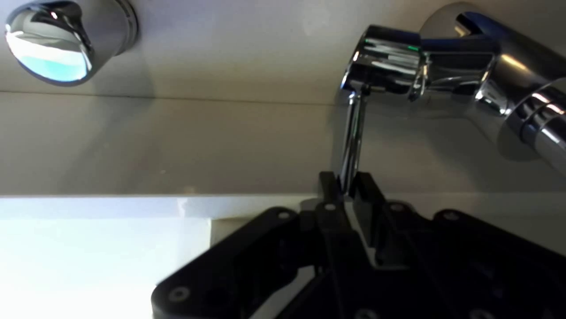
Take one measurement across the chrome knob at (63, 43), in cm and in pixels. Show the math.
Real span ≈ 6.9 cm
Edges: (6, 43), (134, 43)
Apparent span = 134 - 6 = 128 px
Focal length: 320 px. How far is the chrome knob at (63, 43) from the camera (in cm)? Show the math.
Distance = focal length * real span / apparent span = 320 * 6.9 / 128 = 17.2 cm
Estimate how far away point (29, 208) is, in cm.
17.3
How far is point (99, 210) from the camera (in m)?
0.179
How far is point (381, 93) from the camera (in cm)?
17.5
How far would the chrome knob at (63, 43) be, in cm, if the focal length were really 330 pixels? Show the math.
Distance = focal length * real span / apparent span = 330 * 6.9 / 128 = 17.8 cm
